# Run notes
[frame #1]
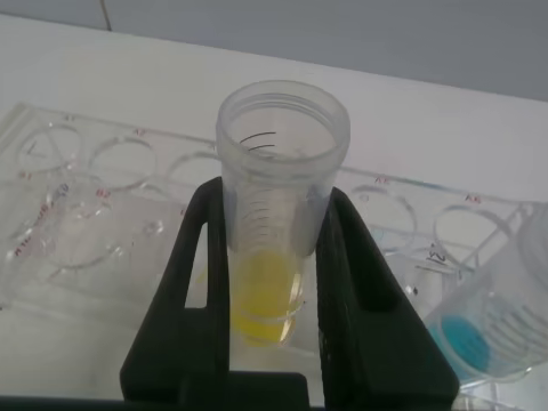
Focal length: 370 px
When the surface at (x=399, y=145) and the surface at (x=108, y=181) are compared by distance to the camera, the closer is the surface at (x=108, y=181).
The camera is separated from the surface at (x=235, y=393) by 64 millimeters.
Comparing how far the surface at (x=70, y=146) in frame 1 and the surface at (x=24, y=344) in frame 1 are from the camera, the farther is the surface at (x=70, y=146) in frame 1.
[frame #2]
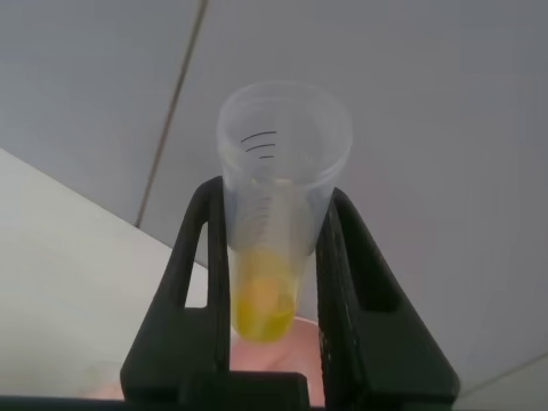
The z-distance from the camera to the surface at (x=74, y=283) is 331 millimeters.
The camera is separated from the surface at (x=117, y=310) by 333 millimeters.
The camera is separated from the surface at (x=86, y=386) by 278 millimeters.
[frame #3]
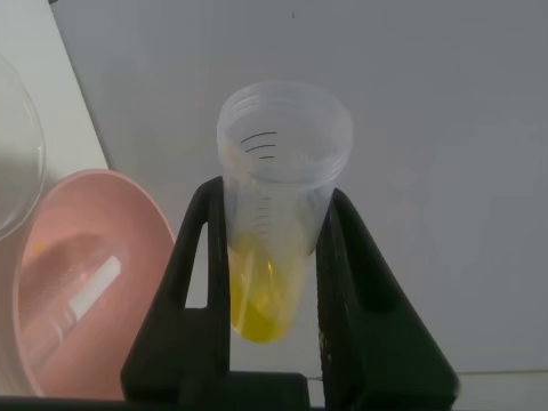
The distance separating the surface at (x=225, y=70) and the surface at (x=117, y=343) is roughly 221 millimeters.
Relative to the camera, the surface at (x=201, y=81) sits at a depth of 296 millimeters.
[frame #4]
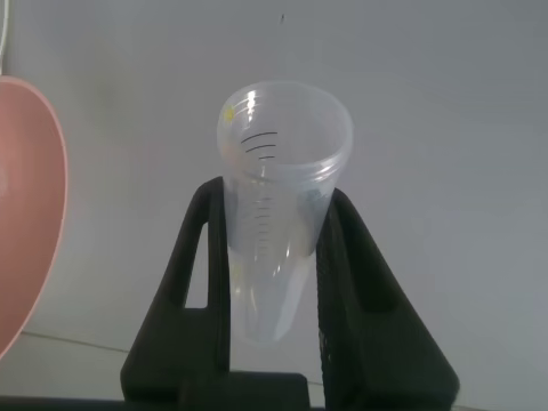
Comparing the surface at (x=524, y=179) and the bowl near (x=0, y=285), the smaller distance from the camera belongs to the bowl near (x=0, y=285).
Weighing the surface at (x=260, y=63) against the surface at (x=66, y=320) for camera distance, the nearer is the surface at (x=260, y=63).
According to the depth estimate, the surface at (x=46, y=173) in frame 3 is 265 millimeters from the camera.
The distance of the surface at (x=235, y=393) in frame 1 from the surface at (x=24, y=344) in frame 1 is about 168 millimeters.
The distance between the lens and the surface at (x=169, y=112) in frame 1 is 282 millimeters.
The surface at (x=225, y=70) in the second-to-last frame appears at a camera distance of 291 millimeters.
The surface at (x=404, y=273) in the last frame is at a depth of 347 millimeters.
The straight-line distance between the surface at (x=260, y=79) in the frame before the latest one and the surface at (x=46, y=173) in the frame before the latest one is 180 millimeters.
